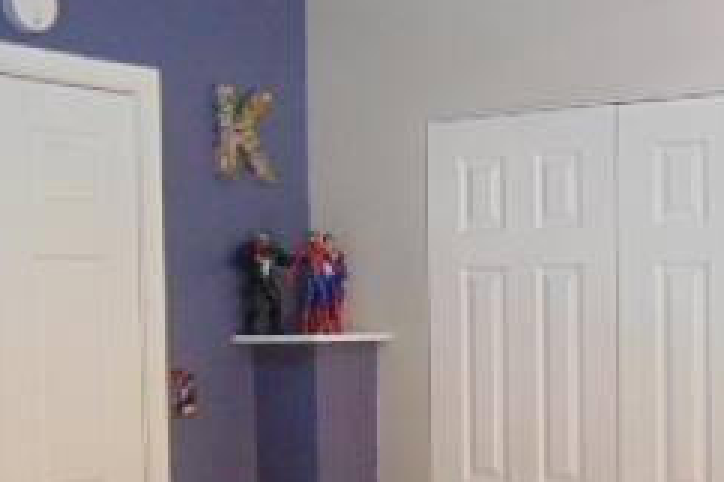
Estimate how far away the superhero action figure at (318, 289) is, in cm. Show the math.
Edges: (321, 231), (321, 335)
Physical size ≈ 29.2 cm
Apparent size = 335 − 231 = 104 px
Focal length ≈ 1350 px
Depth = focal length × physical size ÷ apparent size = 1350 × 29.2 ÷ 104 = 379.0 cm
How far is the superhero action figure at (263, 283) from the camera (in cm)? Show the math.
Edges: (263, 232), (263, 335)
Physical size ≈ 28.7 cm
Apparent size = 335 − 232 = 103 px
Depth = focal length × physical size ÷ apparent size = 1350 × 28.7 ÷ 103 = 376.2 cm
